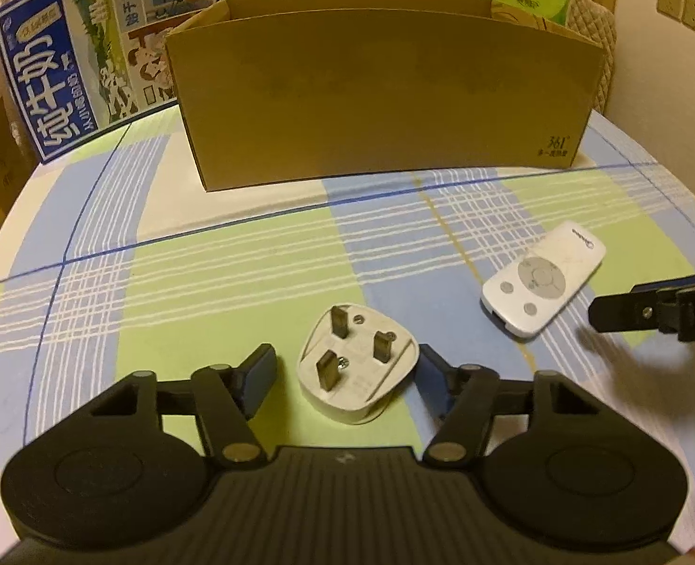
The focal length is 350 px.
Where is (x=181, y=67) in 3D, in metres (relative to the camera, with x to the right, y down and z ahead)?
(-0.102, -0.131, 0.168)

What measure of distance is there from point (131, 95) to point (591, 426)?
48.4cm

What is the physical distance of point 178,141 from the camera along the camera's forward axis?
30.8cm

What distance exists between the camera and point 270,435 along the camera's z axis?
0.143m

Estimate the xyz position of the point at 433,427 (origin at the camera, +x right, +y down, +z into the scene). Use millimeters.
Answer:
(38, 65, 144)

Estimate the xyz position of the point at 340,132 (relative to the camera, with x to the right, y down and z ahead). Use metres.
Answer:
(-0.005, -0.103, 0.228)

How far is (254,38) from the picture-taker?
164 mm

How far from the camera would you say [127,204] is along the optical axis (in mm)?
247

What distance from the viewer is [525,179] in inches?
10.32

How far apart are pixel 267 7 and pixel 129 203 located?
0.841 ft

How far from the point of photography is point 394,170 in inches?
10.30

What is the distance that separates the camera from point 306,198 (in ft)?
0.803

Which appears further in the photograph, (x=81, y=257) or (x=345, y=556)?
(x=81, y=257)

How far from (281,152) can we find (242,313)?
0.391 feet

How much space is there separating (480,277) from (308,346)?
0.112 meters

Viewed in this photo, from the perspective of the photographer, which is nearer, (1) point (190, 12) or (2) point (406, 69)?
(2) point (406, 69)

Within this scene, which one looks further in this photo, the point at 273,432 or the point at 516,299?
the point at 516,299

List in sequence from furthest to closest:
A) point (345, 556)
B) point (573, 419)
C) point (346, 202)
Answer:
1. point (346, 202)
2. point (573, 419)
3. point (345, 556)

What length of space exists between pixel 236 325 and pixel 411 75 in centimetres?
18.7

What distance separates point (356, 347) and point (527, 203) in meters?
0.189

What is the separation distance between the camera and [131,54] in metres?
0.284

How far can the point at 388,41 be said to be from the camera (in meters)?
0.176

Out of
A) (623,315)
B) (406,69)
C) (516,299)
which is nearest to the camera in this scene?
(623,315)
